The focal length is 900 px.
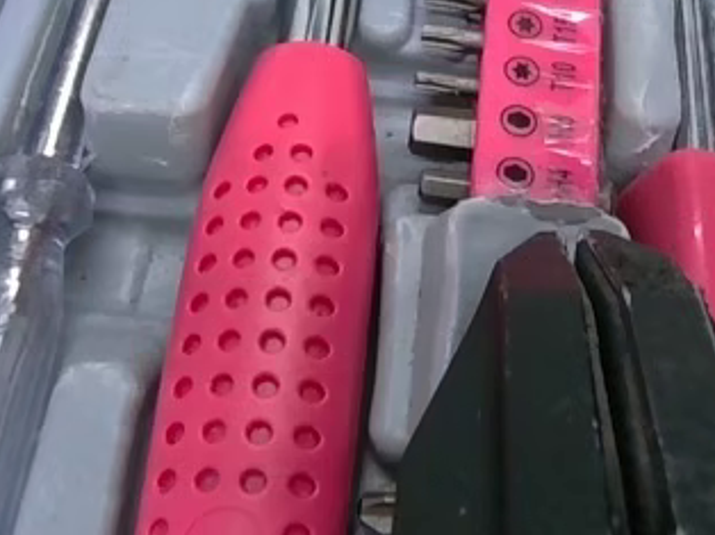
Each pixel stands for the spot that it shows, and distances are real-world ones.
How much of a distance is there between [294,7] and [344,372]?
0.052 metres

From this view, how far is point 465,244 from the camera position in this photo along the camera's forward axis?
101 millimetres

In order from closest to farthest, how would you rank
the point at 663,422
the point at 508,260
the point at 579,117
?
the point at 663,422 < the point at 508,260 < the point at 579,117

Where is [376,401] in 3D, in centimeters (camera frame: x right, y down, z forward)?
(0.2, 1.4, 9.8)

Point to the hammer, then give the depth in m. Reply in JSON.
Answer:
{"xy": [278, 376], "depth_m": 0.095}

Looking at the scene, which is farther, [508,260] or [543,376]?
[508,260]

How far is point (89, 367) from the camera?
0.339 ft

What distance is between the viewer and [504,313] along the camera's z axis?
7.7 centimetres

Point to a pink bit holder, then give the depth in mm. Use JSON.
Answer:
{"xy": [527, 80], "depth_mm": 112}

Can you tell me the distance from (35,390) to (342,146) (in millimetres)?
42

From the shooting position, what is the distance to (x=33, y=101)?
0.114 metres

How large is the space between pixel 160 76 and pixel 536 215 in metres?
0.049

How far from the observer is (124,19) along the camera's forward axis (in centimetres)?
11.7

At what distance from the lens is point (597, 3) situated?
117 mm

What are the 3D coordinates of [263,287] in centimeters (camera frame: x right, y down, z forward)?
(-1.0, 0.2, 9.8)

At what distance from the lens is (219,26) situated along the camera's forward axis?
116mm

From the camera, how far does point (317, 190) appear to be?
0.103 meters

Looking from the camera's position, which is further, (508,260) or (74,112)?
(74,112)

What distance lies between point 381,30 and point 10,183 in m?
0.050
